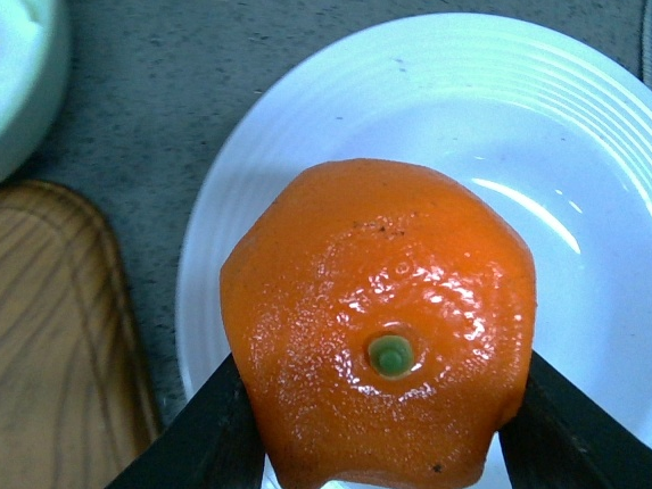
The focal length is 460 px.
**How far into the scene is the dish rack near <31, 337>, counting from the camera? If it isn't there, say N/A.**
N/A

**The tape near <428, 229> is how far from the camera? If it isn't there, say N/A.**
N/A

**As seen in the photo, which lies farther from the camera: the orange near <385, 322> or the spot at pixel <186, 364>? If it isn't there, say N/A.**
The more distant is the spot at pixel <186, 364>.

